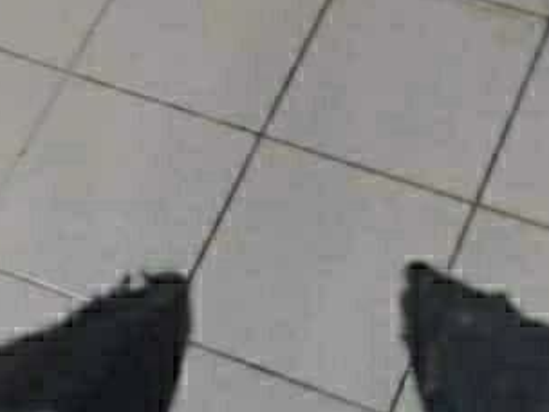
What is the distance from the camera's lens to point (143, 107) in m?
1.551

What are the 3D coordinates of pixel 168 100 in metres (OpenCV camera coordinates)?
(-0.138, -0.138, 1.549)

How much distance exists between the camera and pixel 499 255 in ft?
4.557

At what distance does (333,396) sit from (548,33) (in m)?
0.547

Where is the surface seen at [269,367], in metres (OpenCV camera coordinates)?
(-0.005, 0.191, 1.379)

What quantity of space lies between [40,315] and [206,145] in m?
0.298

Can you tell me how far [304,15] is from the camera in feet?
5.135

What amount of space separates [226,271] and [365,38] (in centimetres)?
36.2

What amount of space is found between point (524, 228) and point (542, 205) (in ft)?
0.125

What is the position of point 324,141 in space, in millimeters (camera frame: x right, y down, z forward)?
(63, -81, 1486)

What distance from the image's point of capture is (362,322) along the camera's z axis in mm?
1383

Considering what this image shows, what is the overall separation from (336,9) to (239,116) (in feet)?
0.646

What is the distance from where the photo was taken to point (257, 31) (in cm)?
156.8

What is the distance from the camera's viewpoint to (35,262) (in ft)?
4.845

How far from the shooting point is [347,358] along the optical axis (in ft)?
4.485

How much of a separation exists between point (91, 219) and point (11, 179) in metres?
0.125

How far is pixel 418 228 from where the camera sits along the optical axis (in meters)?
1.419

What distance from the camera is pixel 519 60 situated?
1.489 m
